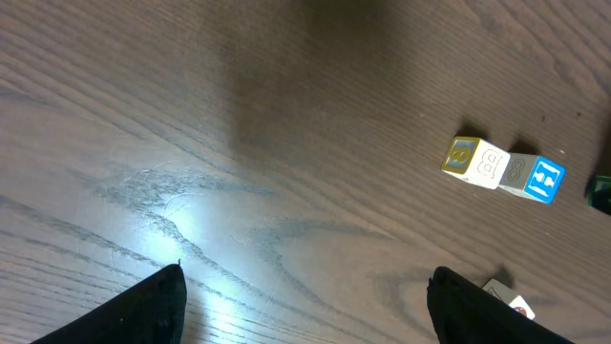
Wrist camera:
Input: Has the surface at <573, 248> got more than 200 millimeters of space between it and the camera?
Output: yes
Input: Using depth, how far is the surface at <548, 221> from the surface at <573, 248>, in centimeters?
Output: It comes to 4.5 centimeters.
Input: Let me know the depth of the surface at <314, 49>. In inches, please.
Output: Depth: 8.5 inches.
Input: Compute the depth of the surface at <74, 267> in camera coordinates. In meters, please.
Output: That's 0.204 meters.
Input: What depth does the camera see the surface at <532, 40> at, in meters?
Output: The camera is 0.251 meters from the surface at <532, 40>.
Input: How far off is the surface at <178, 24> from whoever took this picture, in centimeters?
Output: Around 19.5 centimeters.
